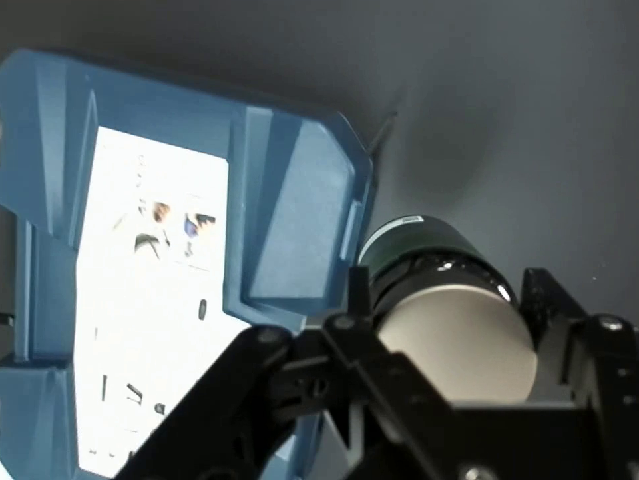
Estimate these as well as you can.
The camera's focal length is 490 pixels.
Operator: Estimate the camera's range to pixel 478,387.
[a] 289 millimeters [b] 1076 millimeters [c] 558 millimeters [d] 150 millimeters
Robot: d
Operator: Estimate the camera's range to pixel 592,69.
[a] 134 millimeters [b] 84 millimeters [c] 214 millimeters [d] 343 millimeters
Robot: d
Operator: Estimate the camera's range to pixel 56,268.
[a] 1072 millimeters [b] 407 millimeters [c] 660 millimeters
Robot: b
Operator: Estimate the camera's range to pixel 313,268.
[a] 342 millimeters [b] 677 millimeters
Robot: a
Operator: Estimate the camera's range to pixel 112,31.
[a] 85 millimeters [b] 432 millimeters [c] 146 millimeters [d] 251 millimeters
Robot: b
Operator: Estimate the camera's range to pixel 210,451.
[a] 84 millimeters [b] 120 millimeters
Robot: a
